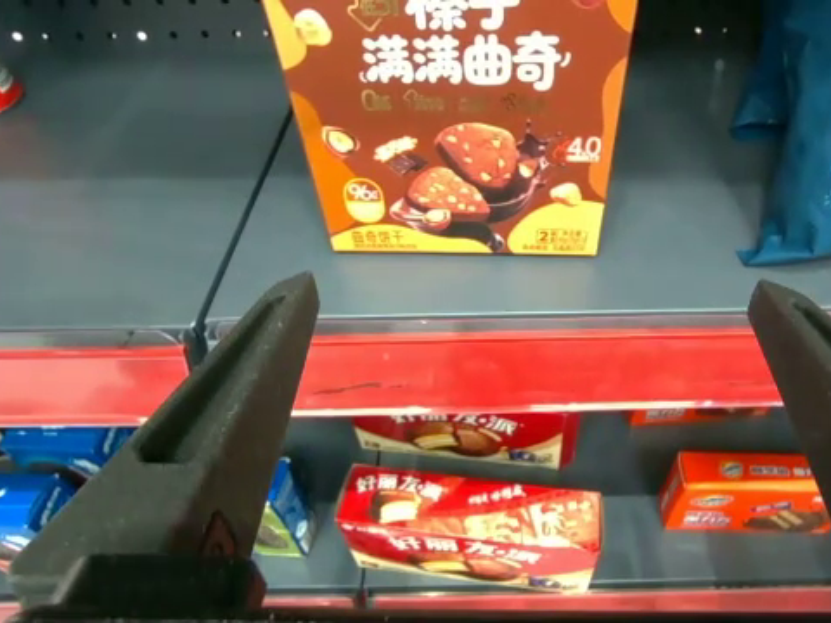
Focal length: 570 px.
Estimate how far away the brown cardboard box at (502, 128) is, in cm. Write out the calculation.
Actual size ≈ 13.2 cm
Endpoints: (298, 128), (617, 128)
Apparent size = 617 - 298 = 319 px
Depth = focal length · actual size / apparent size = 570 · 13.2 / 319 = 23.6 cm
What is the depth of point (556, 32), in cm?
20.3
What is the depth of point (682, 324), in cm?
26.4
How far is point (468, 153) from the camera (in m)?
0.243
